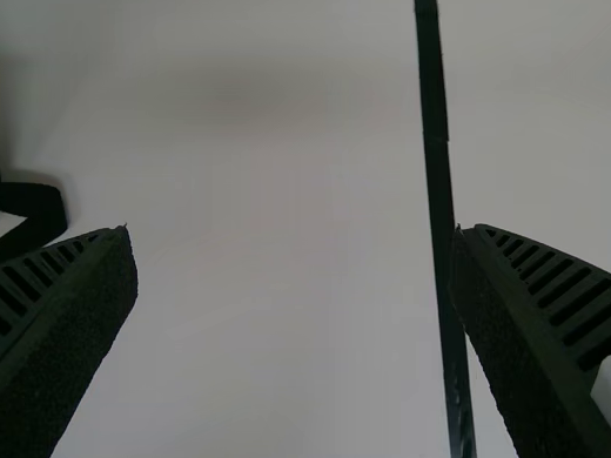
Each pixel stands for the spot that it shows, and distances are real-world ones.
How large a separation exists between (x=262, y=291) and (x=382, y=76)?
18.5cm

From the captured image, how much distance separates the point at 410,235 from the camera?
1.089 ft

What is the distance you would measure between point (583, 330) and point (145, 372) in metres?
0.315

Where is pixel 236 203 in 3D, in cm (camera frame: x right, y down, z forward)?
(-5.0, -1.9, 34.3)

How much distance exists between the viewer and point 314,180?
13.43 inches

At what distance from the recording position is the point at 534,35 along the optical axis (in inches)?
13.50

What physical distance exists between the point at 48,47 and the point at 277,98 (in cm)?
18.9

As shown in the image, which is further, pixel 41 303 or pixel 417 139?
pixel 417 139

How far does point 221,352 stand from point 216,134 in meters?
0.160

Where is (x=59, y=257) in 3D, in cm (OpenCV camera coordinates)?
(-5.2, 0.6, 10.0)

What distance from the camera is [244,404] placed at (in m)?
0.326

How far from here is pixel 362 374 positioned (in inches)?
12.73

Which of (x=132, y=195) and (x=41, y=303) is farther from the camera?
(x=132, y=195)

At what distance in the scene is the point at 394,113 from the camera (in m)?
0.343

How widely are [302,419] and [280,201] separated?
6.05 inches

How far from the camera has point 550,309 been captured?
0.080 meters

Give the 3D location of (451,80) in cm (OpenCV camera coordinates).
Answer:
(11.2, -11.4, 34.3)

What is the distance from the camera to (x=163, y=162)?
350mm

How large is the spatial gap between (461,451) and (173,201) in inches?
10.57

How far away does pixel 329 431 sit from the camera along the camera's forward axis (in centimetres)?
32.0
